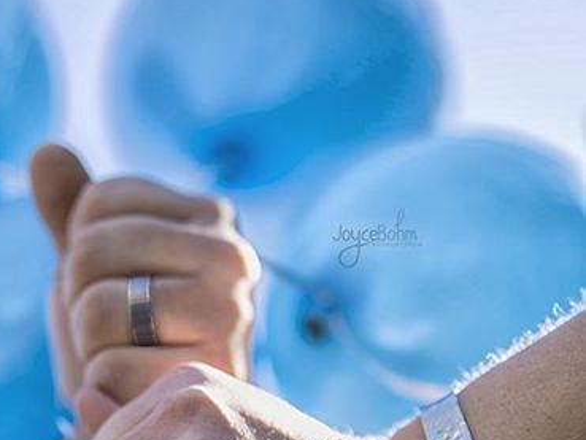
- lens-to-blue balloon at <272, 53> distance (m): 1.8
